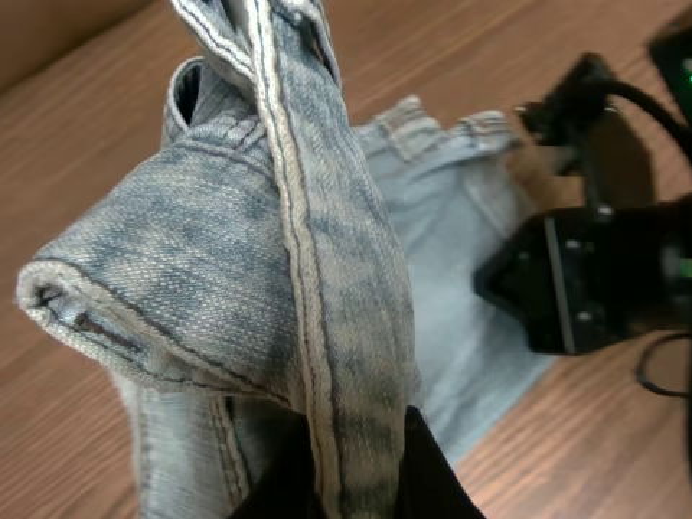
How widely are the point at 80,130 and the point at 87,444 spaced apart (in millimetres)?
207

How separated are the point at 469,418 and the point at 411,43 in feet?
0.884

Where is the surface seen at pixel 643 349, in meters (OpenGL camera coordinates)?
(0.200, -0.061, -0.307)

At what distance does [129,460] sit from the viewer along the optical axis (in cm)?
28.5

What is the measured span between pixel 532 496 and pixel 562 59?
31.1 cm

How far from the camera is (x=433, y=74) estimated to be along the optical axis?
1.127 ft

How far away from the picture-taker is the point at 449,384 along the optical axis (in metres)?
0.299

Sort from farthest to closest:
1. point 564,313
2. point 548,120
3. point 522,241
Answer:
1. point 522,241
2. point 548,120
3. point 564,313

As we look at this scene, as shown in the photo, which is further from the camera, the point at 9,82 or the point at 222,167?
the point at 9,82

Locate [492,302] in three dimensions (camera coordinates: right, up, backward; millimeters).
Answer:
(93, -27, -295)

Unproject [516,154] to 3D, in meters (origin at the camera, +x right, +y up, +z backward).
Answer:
(0.123, 0.075, -0.332)

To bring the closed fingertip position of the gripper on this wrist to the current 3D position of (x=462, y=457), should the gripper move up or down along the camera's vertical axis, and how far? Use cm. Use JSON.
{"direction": "down", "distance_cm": 9.0}

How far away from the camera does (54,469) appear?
0.284 meters

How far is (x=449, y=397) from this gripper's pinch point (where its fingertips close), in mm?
219

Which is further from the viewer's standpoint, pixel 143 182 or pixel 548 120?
pixel 548 120

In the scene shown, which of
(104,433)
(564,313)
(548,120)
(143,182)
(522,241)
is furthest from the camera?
(104,433)

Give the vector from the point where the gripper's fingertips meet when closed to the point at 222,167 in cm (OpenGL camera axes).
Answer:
(-2.8, 5.4, -0.6)

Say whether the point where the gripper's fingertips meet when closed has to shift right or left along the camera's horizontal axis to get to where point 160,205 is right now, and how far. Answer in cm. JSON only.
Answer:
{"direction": "left", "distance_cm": 3.9}

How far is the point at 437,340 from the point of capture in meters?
0.304

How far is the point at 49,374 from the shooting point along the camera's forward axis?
294 mm

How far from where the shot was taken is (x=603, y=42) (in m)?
0.354

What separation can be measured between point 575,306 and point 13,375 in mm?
325

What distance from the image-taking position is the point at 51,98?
33.0 centimetres

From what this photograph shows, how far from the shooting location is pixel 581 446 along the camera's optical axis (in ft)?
0.964

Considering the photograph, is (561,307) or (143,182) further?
(561,307)

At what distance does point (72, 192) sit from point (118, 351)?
10.62 inches

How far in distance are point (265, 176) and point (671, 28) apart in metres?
0.137
